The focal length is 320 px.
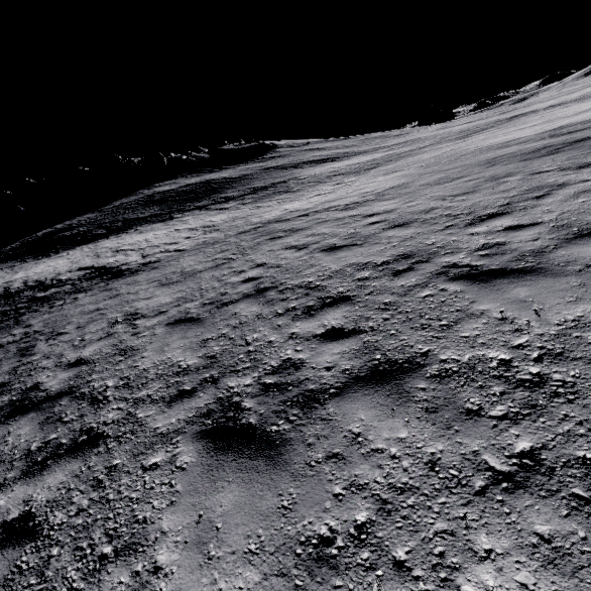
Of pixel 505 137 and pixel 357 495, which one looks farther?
pixel 505 137

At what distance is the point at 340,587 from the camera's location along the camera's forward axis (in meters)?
1.98

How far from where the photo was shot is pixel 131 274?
574 inches

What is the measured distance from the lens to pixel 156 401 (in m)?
4.57

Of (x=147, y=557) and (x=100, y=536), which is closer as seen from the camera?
(x=147, y=557)

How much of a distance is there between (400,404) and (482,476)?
92 cm

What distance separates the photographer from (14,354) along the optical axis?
366 inches

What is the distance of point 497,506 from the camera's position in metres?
2.06

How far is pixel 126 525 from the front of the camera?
293cm

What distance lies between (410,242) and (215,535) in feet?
20.2

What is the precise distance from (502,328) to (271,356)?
2922 mm

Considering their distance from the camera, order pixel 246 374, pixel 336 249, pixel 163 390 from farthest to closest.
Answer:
pixel 336 249, pixel 163 390, pixel 246 374

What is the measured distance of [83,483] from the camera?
11.9 feet

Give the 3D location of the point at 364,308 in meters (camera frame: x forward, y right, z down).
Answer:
(4.99, 1.08, 0.20)

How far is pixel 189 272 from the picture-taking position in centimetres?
1120

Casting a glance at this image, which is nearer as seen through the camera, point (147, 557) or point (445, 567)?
point (445, 567)

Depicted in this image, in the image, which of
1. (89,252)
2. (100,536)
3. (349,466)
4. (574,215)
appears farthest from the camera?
(89,252)

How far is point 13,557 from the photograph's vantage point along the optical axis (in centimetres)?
309

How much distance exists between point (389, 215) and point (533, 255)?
5350 mm

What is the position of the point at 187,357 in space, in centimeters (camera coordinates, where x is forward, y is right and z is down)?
(547, -182, 105)

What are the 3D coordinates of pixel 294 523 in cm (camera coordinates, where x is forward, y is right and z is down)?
(242, 0, 174)

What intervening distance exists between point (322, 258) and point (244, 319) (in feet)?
8.95

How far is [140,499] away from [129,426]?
137 cm
